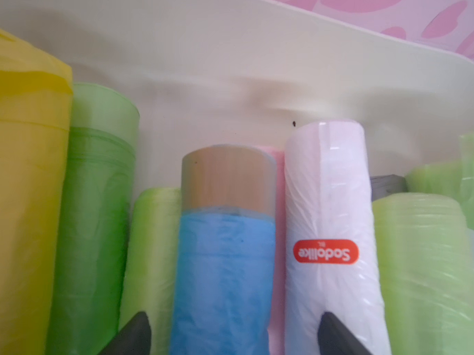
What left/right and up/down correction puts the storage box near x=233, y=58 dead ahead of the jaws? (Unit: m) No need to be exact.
left by 0.00, up by 0.09
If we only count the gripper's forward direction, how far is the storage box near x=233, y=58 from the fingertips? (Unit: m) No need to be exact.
0.12
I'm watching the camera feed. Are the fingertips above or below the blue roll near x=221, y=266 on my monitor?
below
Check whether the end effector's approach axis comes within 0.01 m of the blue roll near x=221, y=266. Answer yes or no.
no
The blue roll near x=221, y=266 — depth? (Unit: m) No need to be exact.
0.09
